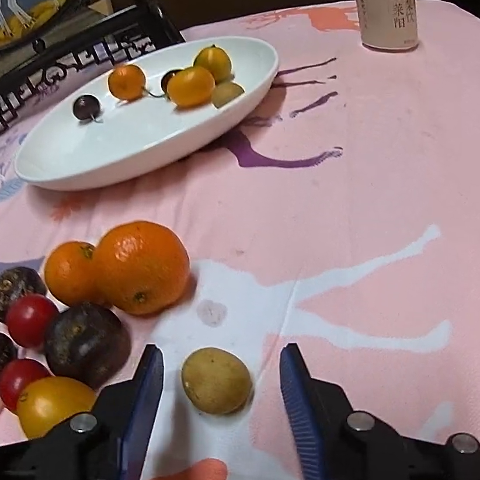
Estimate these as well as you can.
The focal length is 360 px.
toward the large orange at <141, 260>, the camera-relative depth direction for the white plate at <141, 136>: closer
The vertical direction in the picture that takes the white plate at <141, 136> to the large orange at <141, 260> is down.
To be in the horizontal centre of the wrist-camera image, the large orange at <141, 260> would need to be nudged to the right.
